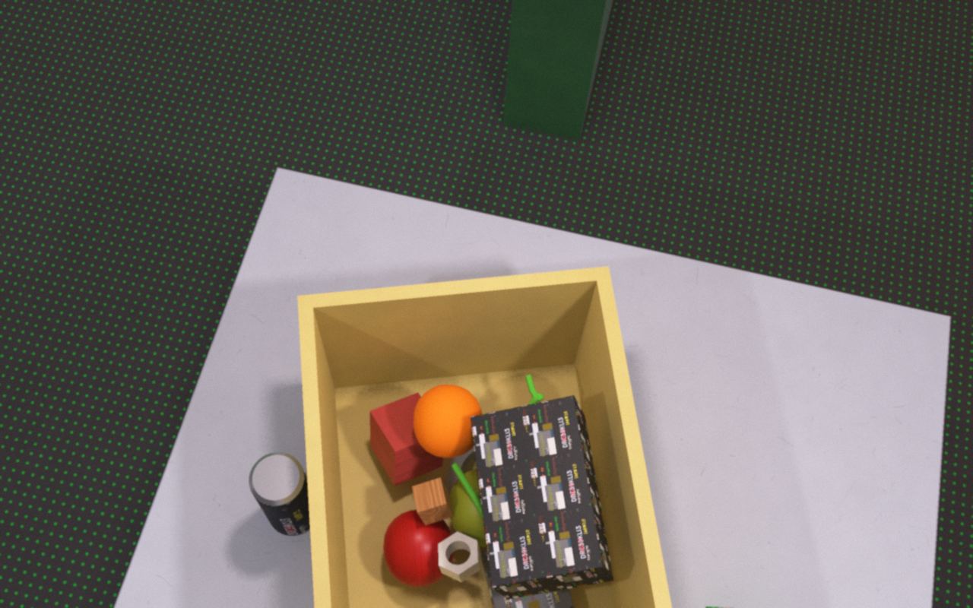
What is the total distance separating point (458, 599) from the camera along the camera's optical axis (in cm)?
115.6

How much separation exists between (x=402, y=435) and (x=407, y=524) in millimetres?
89

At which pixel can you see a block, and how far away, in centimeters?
(432, 501), 109.1 centimeters

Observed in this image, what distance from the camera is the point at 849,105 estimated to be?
89.77 inches

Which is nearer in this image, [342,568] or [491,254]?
[342,568]

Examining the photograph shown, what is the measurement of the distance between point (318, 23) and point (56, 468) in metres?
1.038

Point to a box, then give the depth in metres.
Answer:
(540, 499), 1.015 metres

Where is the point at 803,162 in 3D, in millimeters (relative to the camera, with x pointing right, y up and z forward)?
(632, 282, 2219)

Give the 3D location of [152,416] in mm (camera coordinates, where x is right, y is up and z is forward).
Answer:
(-587, -197, 1958)

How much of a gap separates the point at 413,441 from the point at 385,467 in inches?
2.33

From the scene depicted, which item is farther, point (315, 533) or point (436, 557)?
point (436, 557)

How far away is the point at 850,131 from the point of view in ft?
7.391

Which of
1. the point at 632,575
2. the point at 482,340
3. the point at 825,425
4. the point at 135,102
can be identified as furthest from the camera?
the point at 135,102

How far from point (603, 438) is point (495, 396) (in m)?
0.170

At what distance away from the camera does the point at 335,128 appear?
2220mm

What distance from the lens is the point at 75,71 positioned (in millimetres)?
2259

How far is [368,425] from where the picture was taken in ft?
4.042

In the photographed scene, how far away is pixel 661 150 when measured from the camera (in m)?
2.220

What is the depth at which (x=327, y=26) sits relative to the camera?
7.629 ft
